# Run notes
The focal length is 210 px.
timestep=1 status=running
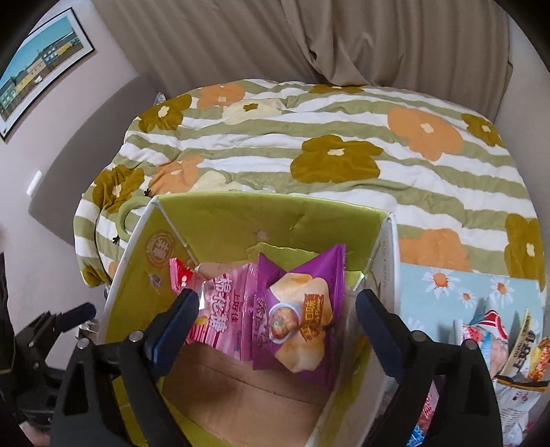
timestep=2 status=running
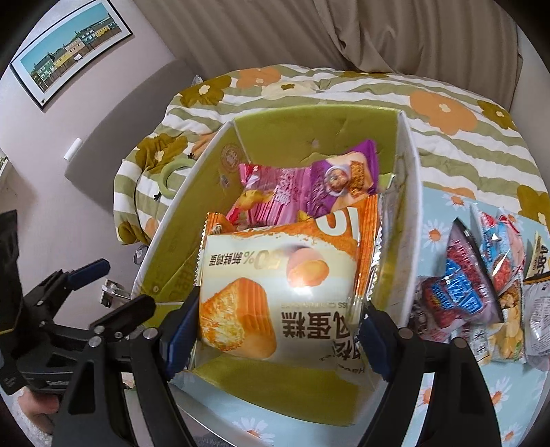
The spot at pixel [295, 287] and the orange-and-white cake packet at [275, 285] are 0.009 m apart.
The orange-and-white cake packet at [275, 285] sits 0.087 m from the camera.
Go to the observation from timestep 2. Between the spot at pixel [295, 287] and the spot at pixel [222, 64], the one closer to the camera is the spot at pixel [295, 287].
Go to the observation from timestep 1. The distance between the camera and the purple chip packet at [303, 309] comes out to 0.165 m.
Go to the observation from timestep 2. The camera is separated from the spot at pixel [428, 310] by 0.152 m.
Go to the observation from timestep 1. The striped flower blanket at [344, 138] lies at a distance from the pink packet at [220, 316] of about 0.627 m.
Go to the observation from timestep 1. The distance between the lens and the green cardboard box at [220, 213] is 0.218 m.
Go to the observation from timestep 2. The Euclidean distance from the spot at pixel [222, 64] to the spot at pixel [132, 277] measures 1.551 m.
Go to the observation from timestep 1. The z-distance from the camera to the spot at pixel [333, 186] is 0.524 m.
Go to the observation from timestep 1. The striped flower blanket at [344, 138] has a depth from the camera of 0.605 m.
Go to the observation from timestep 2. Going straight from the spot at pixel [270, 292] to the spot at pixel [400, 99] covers 0.890 m.
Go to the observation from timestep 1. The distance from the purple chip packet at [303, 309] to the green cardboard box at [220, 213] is 0.128 m.
